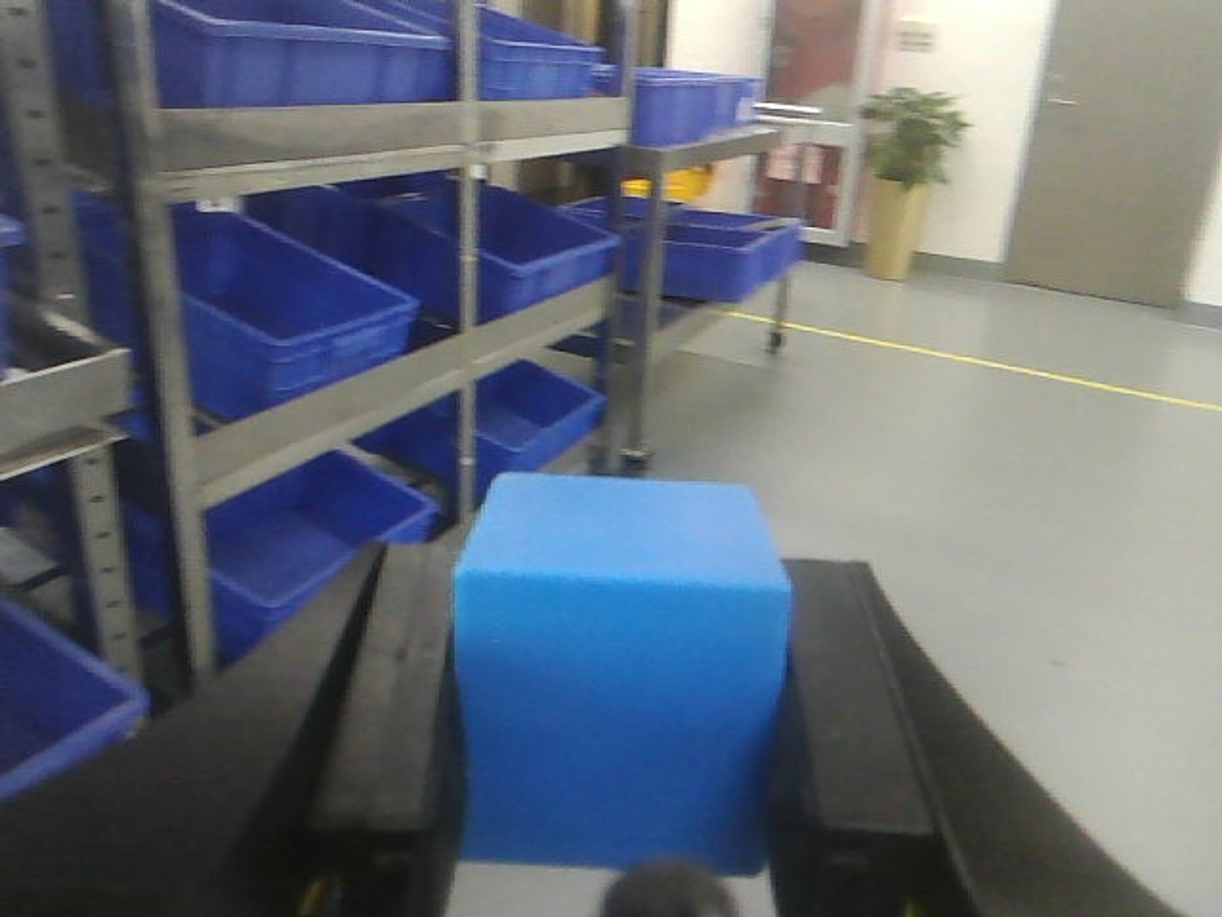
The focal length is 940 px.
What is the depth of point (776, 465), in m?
3.015
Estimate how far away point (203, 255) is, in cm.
158.1
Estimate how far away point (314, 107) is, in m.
1.263
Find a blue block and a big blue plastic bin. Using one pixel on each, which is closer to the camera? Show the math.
Blue block: pixel (621, 606), depth ~ 9.1 cm
Big blue plastic bin: pixel (287, 533), depth ~ 175.0 cm
Depths: 9.1 < 175.0
Answer: blue block
